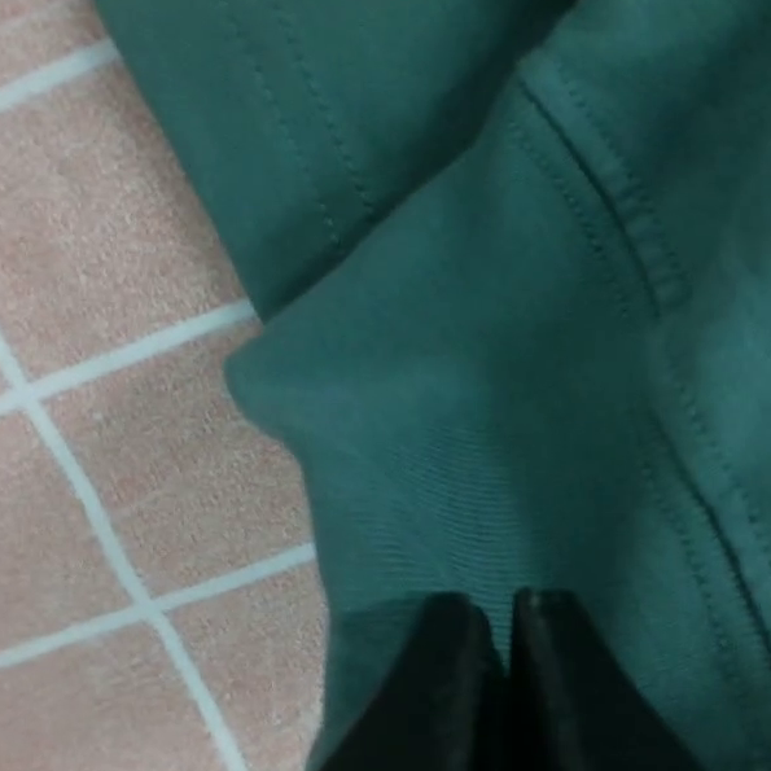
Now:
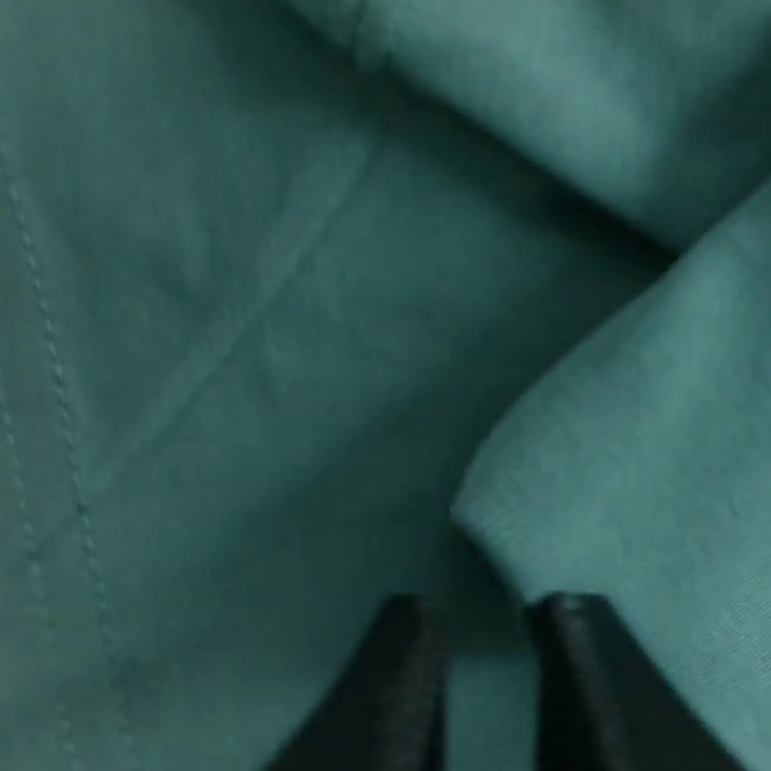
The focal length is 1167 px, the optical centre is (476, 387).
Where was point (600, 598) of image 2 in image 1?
on the gripper
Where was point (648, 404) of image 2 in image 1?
out of view
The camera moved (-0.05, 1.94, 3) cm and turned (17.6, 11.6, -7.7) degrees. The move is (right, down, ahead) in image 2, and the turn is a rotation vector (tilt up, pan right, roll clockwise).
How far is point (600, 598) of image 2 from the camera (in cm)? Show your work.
Same point in image 1: it moves with the camera, so can't triangulate
Depth by eye ≈ 11.7 cm
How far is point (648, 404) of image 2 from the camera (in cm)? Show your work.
Same point in image 1: out of view, so can't triangulate
Depth by eye ≈ 11.8 cm
